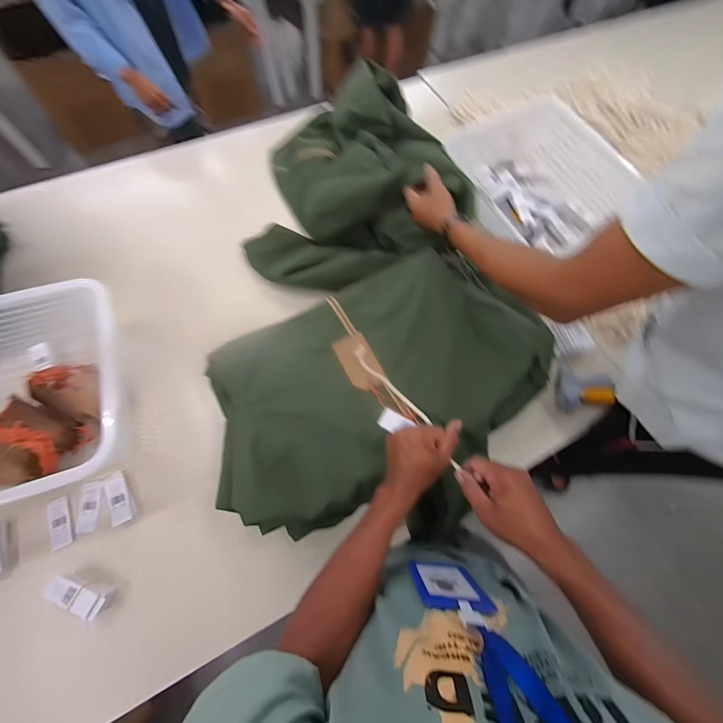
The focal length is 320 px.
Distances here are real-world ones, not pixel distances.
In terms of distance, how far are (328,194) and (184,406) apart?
1.933 ft

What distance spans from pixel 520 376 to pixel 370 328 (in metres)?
0.277

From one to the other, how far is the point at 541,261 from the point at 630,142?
1015 mm

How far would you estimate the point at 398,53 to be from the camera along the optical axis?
6.204ft

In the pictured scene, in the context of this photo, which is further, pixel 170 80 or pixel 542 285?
pixel 170 80

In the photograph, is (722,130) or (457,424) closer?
(722,130)

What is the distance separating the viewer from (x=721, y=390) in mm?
404

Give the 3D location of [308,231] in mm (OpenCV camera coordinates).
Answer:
(-131, -322, 795)

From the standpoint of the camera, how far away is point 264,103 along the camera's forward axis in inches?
80.12

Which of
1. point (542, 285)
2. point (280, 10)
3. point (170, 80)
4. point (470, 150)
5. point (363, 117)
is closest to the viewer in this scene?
point (542, 285)

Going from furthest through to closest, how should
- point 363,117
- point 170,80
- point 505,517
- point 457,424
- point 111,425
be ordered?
point 170,80
point 363,117
point 111,425
point 457,424
point 505,517

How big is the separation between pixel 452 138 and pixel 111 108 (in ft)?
6.586

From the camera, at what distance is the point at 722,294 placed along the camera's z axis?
0.976 ft

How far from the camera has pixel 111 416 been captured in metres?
0.522

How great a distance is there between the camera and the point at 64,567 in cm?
53.9

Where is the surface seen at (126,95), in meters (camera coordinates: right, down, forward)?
(-0.810, -0.916, 1.109)

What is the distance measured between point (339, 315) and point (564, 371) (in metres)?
0.500

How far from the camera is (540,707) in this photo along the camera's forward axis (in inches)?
7.39

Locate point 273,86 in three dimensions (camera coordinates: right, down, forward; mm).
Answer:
(-546, -1708, 1999)

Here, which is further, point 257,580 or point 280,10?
point 280,10

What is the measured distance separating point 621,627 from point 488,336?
1.279ft

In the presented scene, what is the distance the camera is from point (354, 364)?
0.567 m

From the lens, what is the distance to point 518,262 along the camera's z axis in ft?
1.404
